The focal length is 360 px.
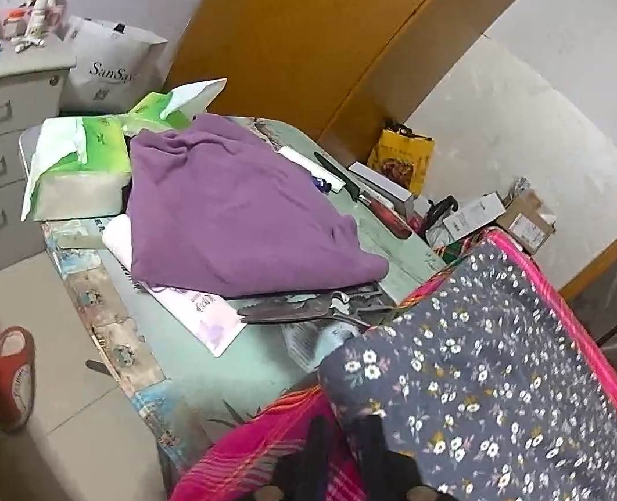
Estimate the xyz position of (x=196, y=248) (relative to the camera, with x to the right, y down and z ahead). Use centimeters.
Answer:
(-9.7, -0.4, 30.0)

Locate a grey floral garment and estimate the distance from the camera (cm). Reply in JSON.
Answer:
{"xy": [498, 418], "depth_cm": 18.0}

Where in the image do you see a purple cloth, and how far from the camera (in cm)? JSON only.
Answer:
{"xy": [236, 220], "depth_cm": 35.1}

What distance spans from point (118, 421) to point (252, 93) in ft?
3.305

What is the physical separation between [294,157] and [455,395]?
0.530 meters

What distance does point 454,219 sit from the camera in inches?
50.21

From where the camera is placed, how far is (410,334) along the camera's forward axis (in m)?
0.188

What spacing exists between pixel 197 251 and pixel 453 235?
117.5 centimetres

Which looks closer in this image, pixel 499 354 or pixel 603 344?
pixel 499 354

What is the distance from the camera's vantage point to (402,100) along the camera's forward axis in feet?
4.055

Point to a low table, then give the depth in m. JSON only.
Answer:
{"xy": [259, 366], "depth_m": 0.287}

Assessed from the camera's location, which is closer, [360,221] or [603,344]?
[360,221]

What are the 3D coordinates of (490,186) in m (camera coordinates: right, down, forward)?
(0.715, -0.293, 1.299)

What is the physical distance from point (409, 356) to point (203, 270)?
19.3cm

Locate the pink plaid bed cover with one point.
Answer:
(248, 464)

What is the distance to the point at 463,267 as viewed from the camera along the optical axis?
306 mm

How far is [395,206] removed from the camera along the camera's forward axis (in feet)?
4.366

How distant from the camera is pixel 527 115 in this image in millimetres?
1155

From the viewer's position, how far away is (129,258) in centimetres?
27.0

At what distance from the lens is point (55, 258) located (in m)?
0.261
